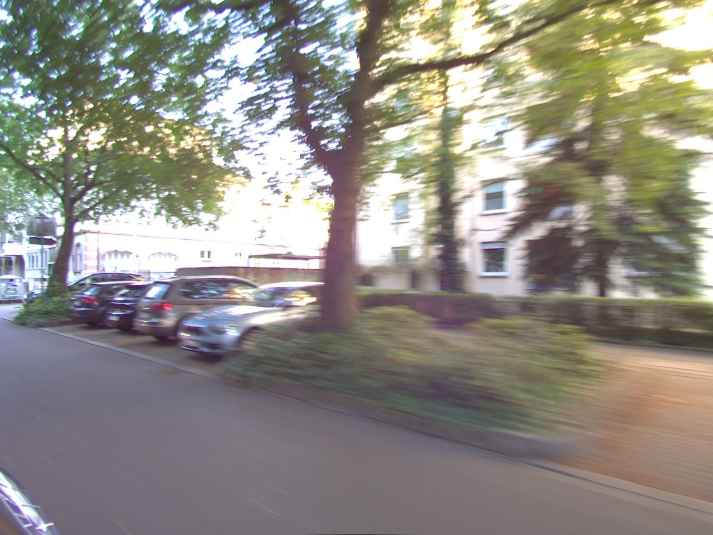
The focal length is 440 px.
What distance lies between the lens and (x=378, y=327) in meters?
7.61

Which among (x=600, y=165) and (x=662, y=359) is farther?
(x=600, y=165)

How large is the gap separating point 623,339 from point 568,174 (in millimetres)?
4998

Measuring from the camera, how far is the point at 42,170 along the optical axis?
56.4 ft

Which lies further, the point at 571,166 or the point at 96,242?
the point at 96,242

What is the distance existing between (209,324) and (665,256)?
38.5 ft

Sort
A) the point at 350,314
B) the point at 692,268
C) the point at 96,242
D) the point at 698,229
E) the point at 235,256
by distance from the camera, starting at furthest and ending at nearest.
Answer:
the point at 235,256 → the point at 96,242 → the point at 692,268 → the point at 698,229 → the point at 350,314

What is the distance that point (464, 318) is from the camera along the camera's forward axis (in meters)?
12.1

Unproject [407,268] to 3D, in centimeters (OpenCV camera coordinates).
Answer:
(153, 4, 1334)

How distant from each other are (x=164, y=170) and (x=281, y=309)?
5637 millimetres

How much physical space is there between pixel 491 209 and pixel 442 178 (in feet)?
28.6

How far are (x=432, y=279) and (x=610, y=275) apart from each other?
12.2 metres

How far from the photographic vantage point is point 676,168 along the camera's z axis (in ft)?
29.9

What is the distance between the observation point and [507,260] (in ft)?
64.4

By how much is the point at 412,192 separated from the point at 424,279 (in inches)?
401

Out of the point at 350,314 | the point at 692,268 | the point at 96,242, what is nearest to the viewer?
the point at 350,314

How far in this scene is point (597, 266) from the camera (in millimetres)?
13126

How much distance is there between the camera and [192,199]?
460 inches

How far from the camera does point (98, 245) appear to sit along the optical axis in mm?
31062

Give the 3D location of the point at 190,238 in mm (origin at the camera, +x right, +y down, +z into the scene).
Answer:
(-13459, -2295, 36260)

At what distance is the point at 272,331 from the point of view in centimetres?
838

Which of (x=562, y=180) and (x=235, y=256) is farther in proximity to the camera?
(x=235, y=256)

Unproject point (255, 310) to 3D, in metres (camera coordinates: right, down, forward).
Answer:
(-1.99, 0.81, 8.76)
